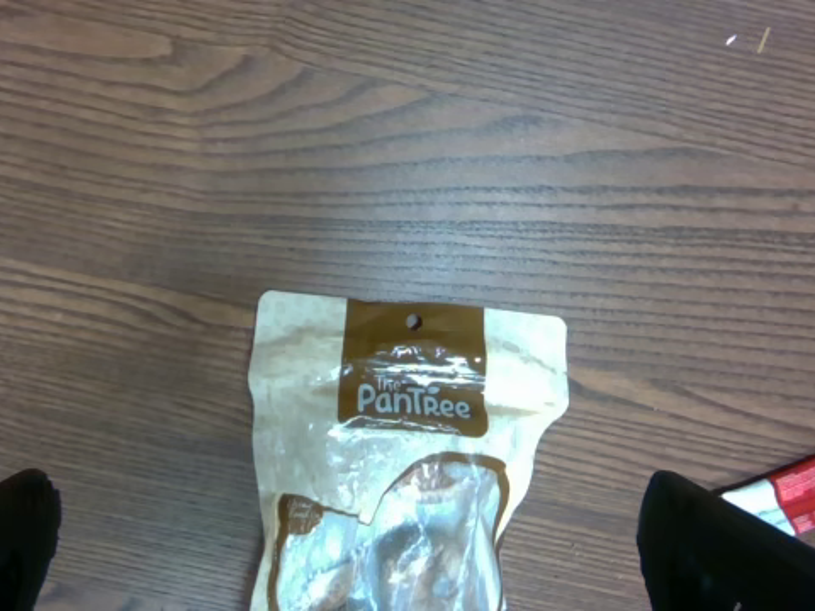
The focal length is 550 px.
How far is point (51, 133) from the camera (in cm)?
26.9
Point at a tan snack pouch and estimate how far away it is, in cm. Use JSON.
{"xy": [413, 391], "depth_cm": 26.0}
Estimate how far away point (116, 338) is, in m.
0.276
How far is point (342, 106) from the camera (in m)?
0.271
